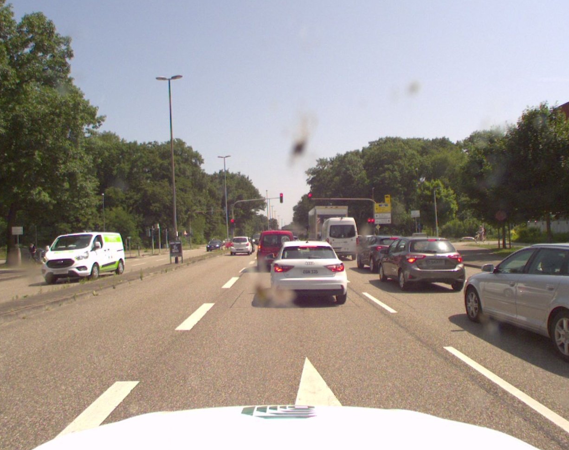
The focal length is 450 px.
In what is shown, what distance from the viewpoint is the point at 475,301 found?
7.98 m

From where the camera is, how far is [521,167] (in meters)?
24.7

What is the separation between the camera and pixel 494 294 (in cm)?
720

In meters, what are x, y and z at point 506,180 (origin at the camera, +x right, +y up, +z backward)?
(12.45, 2.47, -25.78)

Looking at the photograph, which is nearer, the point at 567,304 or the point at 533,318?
the point at 567,304

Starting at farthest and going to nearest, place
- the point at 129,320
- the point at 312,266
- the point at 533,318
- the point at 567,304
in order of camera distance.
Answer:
1. the point at 312,266
2. the point at 129,320
3. the point at 533,318
4. the point at 567,304

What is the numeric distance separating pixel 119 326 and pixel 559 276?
6.62 metres

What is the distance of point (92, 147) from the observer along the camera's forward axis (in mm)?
42637

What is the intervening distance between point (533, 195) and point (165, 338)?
76.9 feet

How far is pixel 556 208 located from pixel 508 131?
5310mm

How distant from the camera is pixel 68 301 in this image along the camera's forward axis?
10.3m

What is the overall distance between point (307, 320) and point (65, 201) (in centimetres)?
3825

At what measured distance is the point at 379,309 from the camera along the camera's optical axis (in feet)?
30.3

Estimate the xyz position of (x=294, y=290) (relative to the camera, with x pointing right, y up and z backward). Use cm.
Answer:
(19, -140, -967)

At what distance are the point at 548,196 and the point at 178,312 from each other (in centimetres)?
2238

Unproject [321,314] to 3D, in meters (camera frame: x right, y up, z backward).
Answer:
(0.70, -1.70, -8.60)

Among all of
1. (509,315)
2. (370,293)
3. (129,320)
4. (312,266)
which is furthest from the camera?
(370,293)

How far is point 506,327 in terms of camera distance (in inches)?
288

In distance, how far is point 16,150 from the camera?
2369cm

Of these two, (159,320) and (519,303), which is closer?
(519,303)

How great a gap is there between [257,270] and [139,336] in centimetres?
1281

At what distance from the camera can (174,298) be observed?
11.2 meters

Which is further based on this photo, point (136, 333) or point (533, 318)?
point (136, 333)
